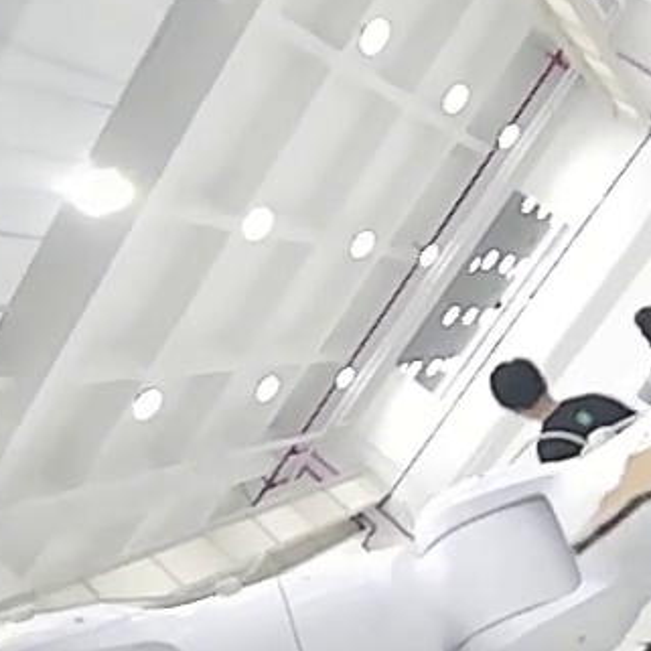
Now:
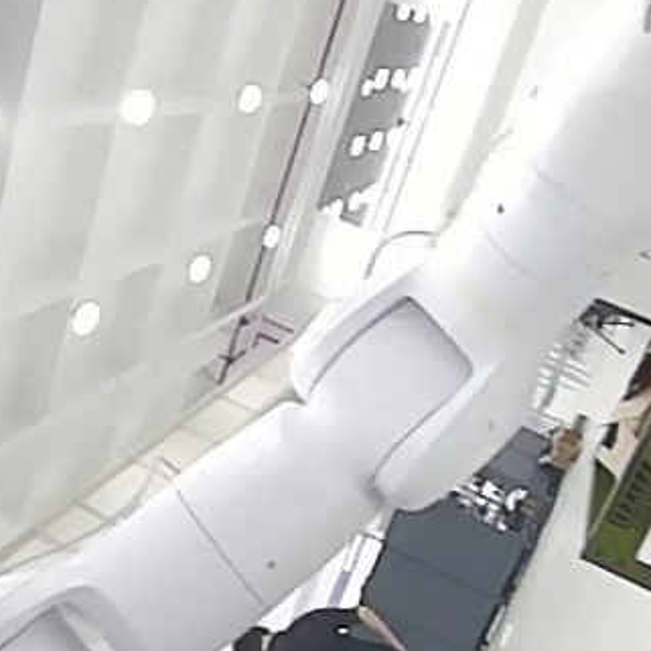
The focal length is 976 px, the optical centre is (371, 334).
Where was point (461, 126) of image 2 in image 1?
[555, 324]
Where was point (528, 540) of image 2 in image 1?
out of view
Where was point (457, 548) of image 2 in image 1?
out of view
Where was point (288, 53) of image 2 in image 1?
[410, 213]
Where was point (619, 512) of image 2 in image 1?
out of view
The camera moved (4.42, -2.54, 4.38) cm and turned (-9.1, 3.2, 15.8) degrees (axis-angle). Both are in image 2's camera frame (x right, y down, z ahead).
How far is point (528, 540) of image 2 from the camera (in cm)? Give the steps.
In image 1: out of view, so can't triangulate
Depth by eye ~ 429.0 cm
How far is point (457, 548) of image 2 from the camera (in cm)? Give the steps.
In image 1: out of view, so can't triangulate
Depth by eye ~ 434.9 cm
